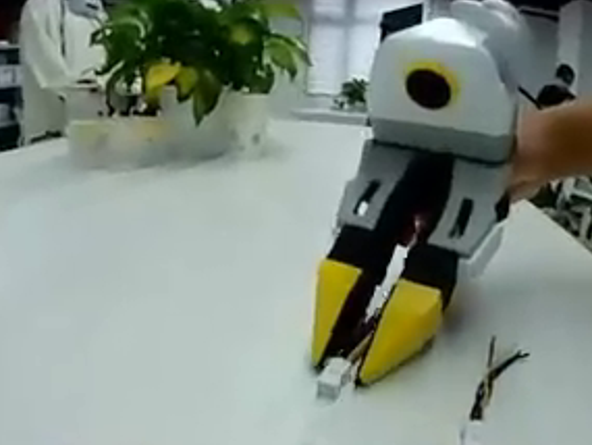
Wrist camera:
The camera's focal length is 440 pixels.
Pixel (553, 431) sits 14.6 cm from the camera.
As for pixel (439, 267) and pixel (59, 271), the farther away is pixel (59, 271).
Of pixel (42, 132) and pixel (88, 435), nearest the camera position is pixel (88, 435).
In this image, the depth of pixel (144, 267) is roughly 28.9 cm.
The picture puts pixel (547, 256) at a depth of 37.0 cm.
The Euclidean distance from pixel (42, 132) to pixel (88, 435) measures 164.0 cm.
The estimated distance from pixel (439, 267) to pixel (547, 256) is 25.3 cm.
